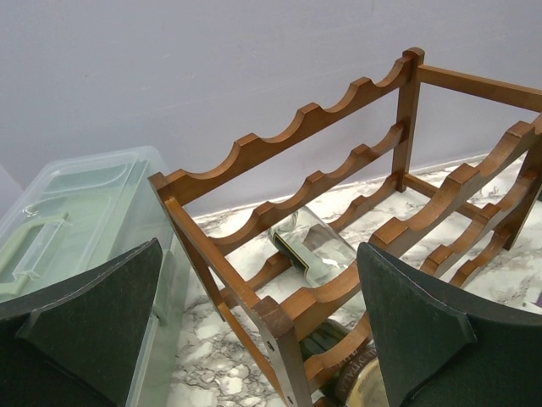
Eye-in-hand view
Question: How much approach distance remains between the fingertips and the rack at (x=322, y=119) in meters? Return JSON.
Answer: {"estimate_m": 0.291}

Question: How far is the fingertip position from the labelled bottle at (x=364, y=376) in meters? Return JSON.
Answer: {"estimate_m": 0.241}

Question: hmm, the rack at (x=322, y=119)... left of my hand or right? Return JSON.
Answer: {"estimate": "right"}

